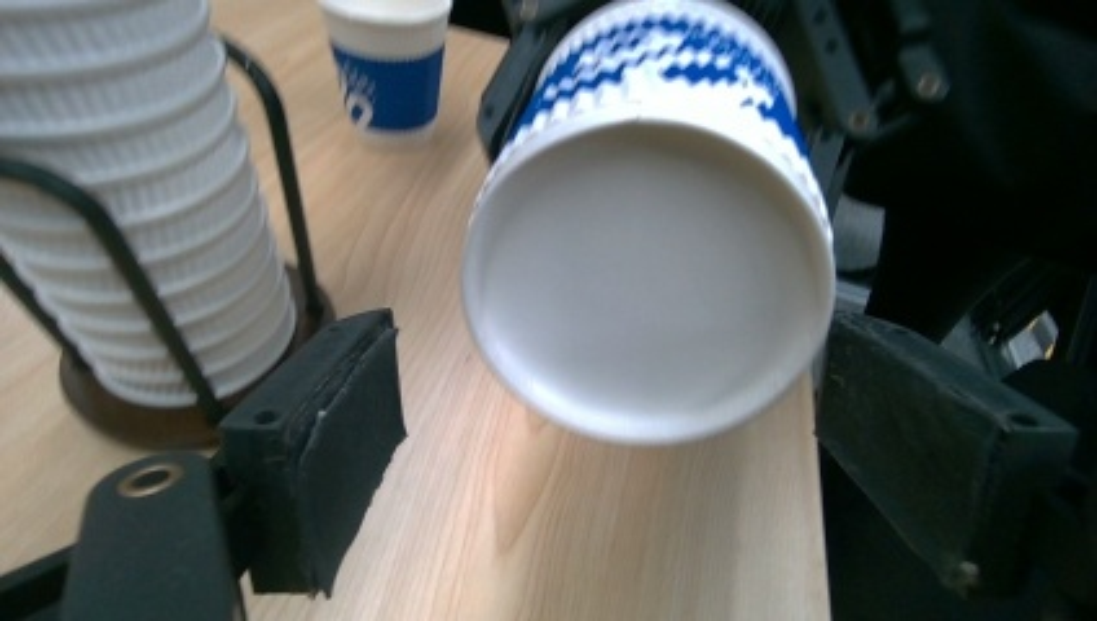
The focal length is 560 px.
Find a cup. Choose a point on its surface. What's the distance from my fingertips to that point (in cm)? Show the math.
Where the fingertips would meet: pixel (597, 347), depth ≈ 11.4 cm
Cup: pixel (386, 32), depth ≈ 32.2 cm
Ahead = object depth − fingertip depth = 32.2 − 11.4 = 20.8 cm
Right of the fingertips ≈ -10.3 cm
Down from the fingertips ≈ -16.8 cm
Distance = √(ahead² + right² + down²) = √(20.8² + (-10.3)² + (-16.8)²) = 28.7 cm
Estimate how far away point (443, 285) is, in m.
0.305
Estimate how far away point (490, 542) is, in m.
0.216
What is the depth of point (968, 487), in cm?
6.5
